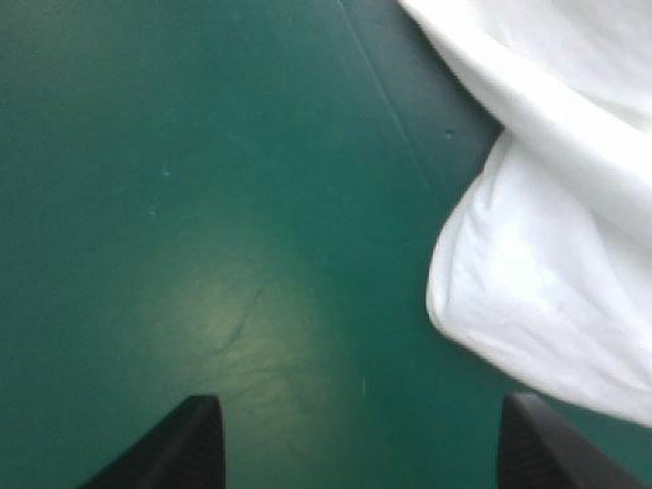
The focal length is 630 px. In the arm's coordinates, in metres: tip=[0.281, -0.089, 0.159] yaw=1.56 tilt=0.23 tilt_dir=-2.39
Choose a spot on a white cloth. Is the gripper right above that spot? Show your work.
White cloth: at (602, 257)
Going straight down, the gripper lands at: (402, 328)
Error right in the picture: about 0.055 m
Error up in the picture: about 0.024 m
Picture right, in the arm's axes = (cos(yaw), sin(yaw)) = (cos(1.56), sin(1.56)) = (0.011, 1.000)
Picture up, in the arm's axes = (-sin(yaw), cos(yaw)) = (-1.000, 0.011)
Move = error right * picture right + error up * picture up = 0.055 * (0.011, 1.000) + 0.024 * (-1.000, 0.011) = (-0.023, 0.055) m
Goal = tip + move = (0.281, -0.089) + (-0.023, 0.055) = (0.258, -0.034) m
Distance to move = sqrt((-0.023)^2 + 0.055^2) = 0.060 m
Lined up (within 0.02 m)? 0.060 >= 0.02, so no
